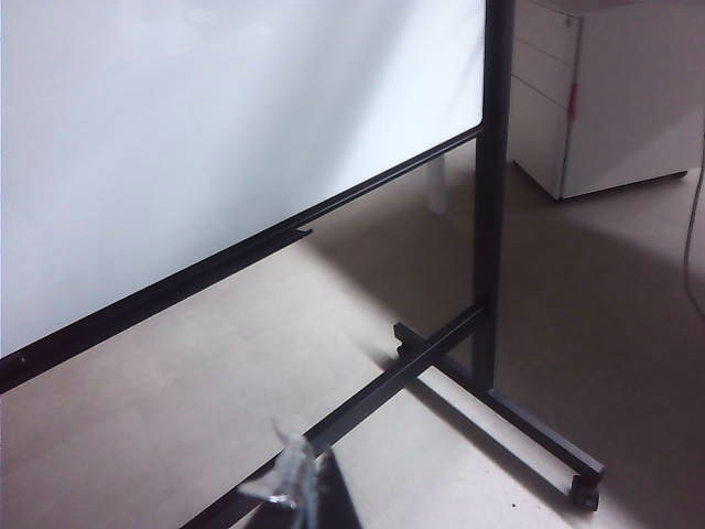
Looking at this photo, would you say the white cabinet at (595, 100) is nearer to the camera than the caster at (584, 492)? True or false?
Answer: false
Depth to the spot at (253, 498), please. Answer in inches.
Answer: 27.2 inches
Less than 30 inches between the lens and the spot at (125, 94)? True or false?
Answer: true
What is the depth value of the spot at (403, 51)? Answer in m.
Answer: 0.548 metres
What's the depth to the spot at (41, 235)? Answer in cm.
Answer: 39.5 centimetres
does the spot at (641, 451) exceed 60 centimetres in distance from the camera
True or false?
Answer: true
